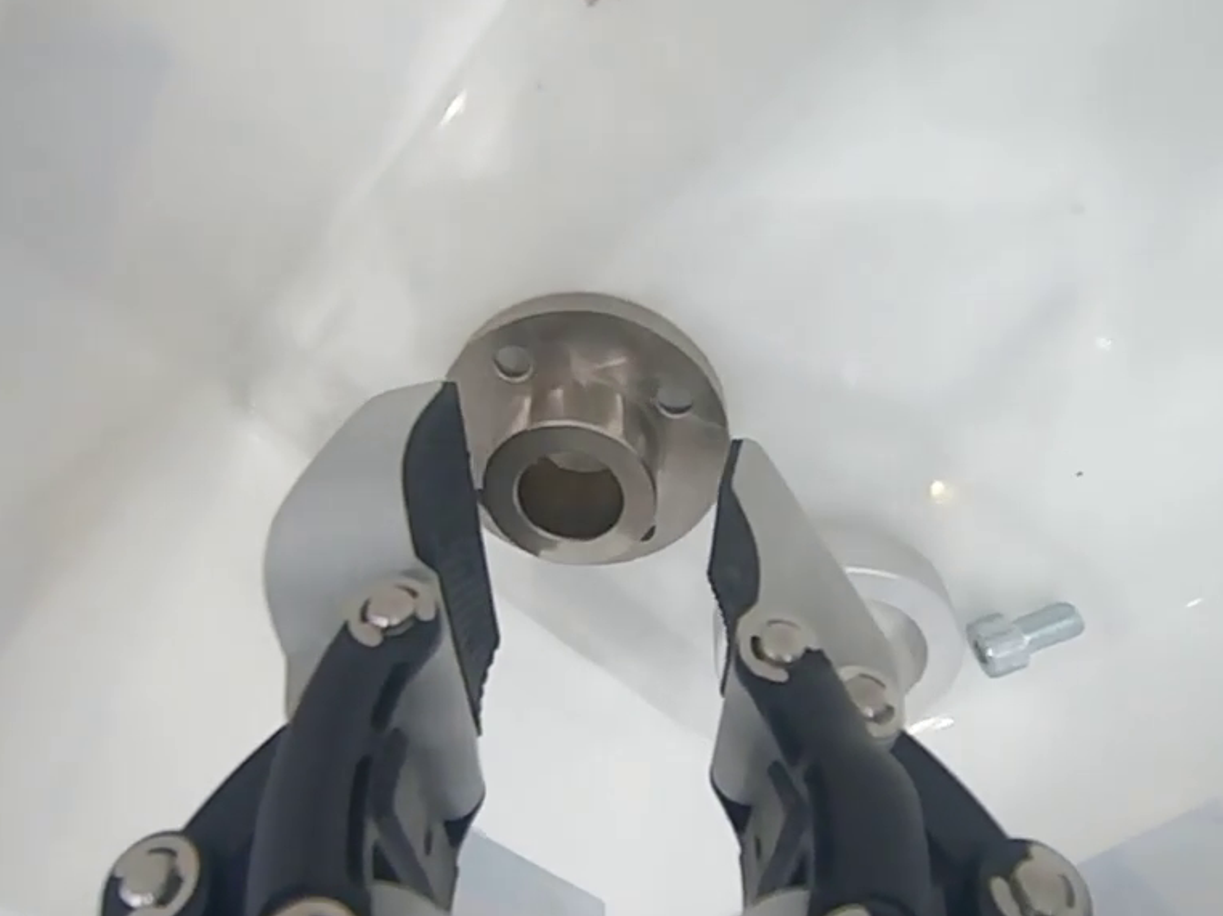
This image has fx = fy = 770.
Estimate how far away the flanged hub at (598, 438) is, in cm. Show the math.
True size ≈ 4.8 cm
Edges: (558, 296), (632, 558)
Apparent size = √((632 − 558)² + (558 − 296)²) = 272 px
Distance from the camera = focal length × true size ÷ apparent size = 770 × 4.8 ÷ 272 = 13.6 cm
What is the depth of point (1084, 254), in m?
0.127
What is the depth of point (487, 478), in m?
0.132
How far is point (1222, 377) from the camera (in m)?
0.134
